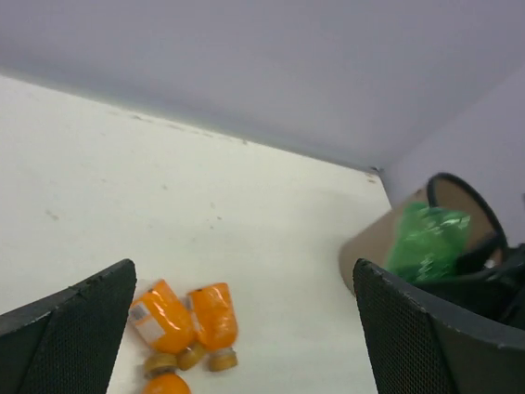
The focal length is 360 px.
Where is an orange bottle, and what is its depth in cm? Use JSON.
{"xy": [210, 302], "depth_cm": 50.2}
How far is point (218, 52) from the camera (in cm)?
63.4
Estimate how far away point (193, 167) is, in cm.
67.2
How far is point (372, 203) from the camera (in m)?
0.93
